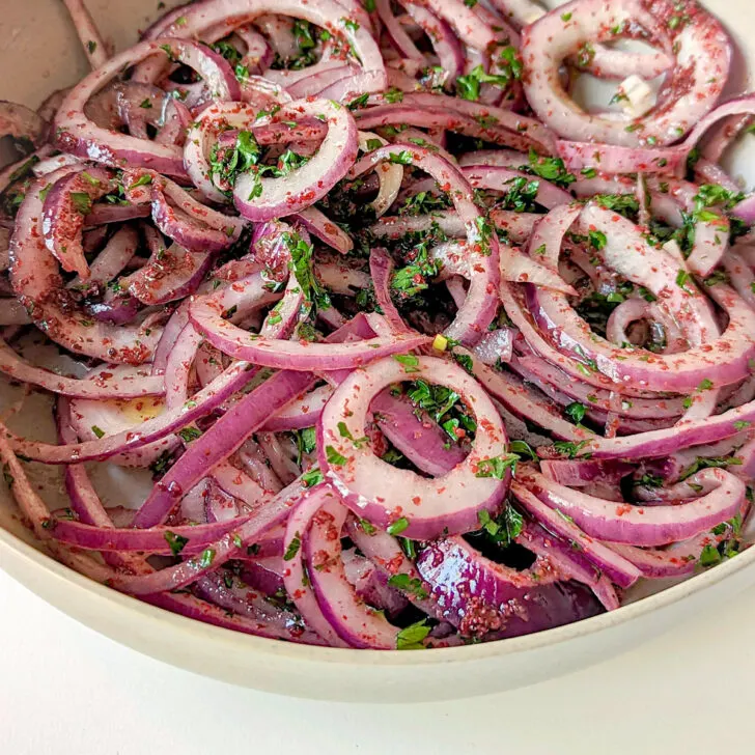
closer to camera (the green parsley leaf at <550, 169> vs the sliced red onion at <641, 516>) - The sliced red onion
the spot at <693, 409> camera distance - 28.9 cm
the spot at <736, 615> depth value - 28.5 cm
